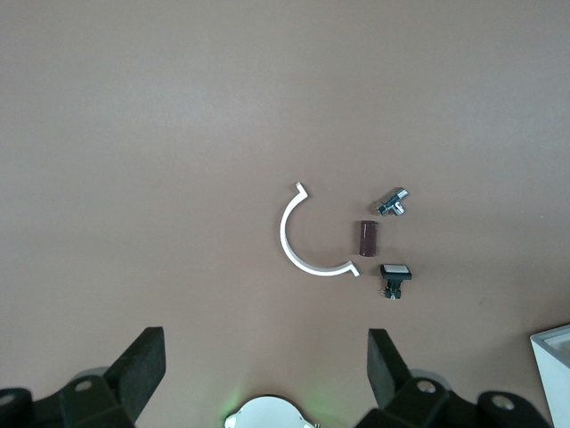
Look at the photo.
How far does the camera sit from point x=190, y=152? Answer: 63 cm
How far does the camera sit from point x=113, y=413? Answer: 9 cm
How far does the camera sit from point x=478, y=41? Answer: 56 cm
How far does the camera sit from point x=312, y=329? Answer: 68 cm
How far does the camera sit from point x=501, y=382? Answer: 68 cm
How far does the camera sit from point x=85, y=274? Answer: 69 cm
